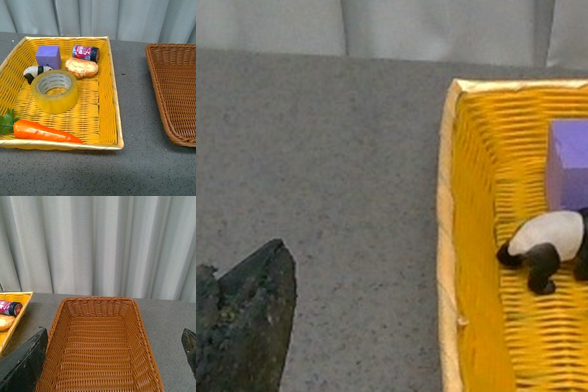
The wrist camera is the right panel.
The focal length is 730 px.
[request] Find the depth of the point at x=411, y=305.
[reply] Maybe 47.2 cm.
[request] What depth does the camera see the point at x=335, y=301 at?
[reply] 47.9 cm from the camera.
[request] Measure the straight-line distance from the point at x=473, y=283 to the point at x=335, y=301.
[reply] Close to 10.0 cm.
